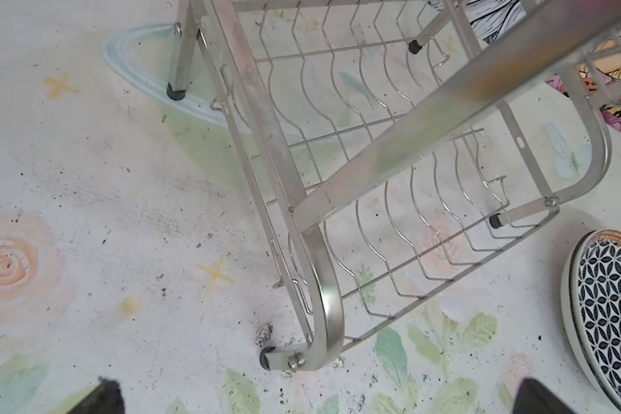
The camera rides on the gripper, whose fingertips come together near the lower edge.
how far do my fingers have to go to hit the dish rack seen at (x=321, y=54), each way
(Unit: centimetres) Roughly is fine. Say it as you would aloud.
Left by zero centimetres, up by one centimetre and forward by thirty-nine centimetres
